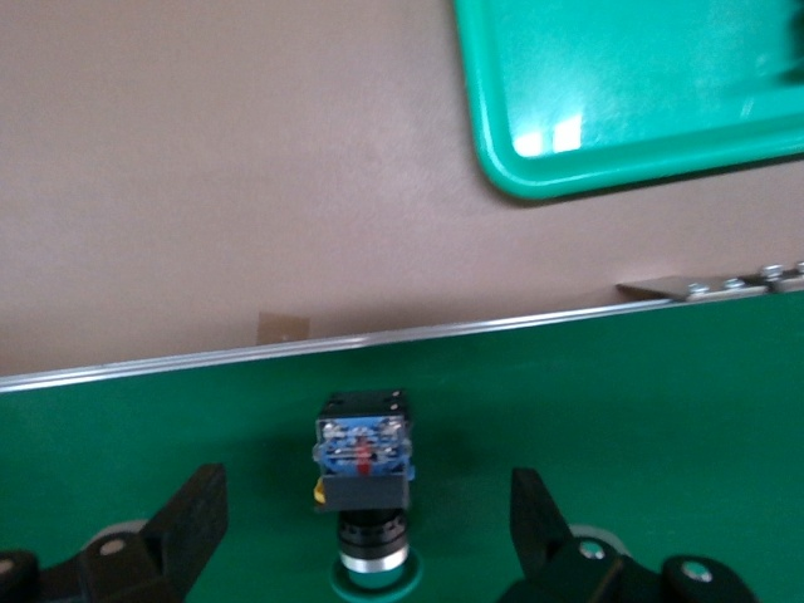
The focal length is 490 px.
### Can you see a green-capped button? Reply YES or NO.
YES

